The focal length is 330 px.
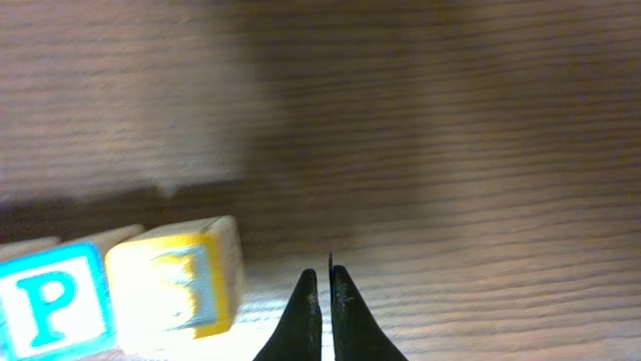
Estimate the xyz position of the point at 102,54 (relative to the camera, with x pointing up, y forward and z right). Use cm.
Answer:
(4.5, 11.5, -7.7)

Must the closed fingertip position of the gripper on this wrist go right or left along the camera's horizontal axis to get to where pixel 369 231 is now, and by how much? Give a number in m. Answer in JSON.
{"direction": "right", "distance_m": 0.020}

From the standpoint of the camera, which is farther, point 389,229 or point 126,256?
point 389,229

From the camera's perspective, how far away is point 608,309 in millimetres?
131

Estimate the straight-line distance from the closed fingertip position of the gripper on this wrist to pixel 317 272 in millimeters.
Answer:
27

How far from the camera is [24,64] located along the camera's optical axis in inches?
4.46

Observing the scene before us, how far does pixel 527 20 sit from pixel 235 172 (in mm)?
128

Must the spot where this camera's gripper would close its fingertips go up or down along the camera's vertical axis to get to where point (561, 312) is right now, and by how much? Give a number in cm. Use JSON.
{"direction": "down", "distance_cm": 1.9}

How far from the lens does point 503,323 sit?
128 millimetres

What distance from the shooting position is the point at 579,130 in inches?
5.10

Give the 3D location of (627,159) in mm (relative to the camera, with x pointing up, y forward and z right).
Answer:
(8, 131, 126)

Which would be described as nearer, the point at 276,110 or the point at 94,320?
the point at 94,320

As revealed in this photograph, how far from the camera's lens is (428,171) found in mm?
125

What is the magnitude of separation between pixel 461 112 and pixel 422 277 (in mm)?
65

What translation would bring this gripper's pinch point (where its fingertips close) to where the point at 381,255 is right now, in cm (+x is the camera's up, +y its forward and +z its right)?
(0.6, 2.9, 2.4)

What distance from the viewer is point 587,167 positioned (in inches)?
5.12

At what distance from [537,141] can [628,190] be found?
4.4cm

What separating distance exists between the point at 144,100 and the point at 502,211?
0.142m

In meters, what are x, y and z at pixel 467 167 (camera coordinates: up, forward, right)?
(0.004, 0.126, 0.058)

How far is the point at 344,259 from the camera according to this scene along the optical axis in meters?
0.123

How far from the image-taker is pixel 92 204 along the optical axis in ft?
0.379

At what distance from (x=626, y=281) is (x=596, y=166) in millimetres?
48

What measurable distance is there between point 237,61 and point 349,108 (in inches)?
1.75

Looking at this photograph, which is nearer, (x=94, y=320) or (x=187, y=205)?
(x=94, y=320)

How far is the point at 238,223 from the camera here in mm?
120
